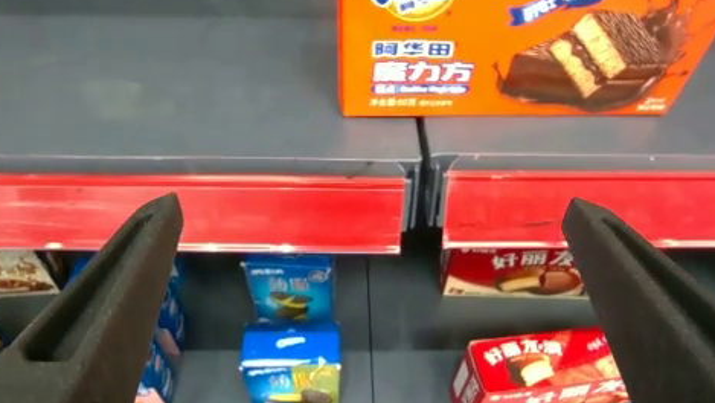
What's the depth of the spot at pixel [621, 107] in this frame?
0.271 m

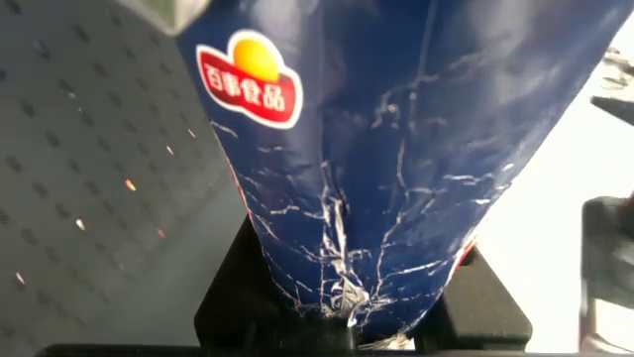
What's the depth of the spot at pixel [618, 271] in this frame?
0.442 m

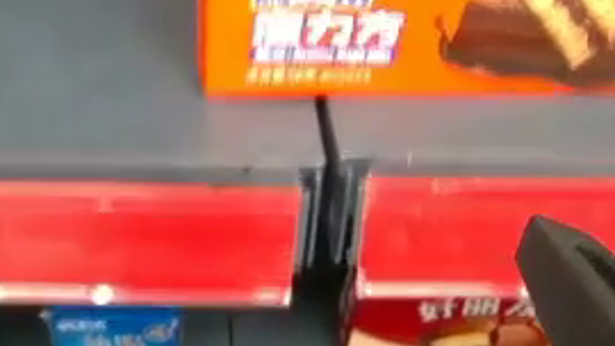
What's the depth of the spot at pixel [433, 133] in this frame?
0.264 m

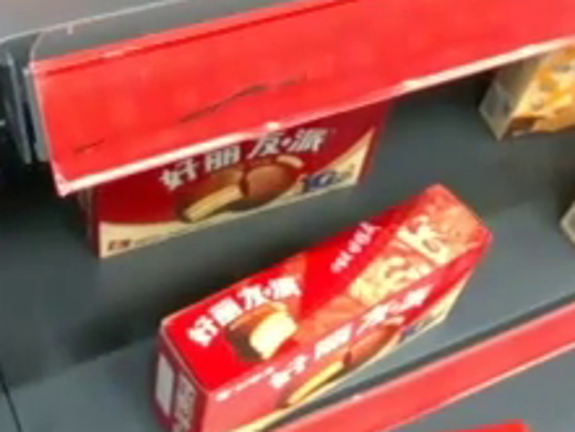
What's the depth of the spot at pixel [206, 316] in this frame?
0.540 m

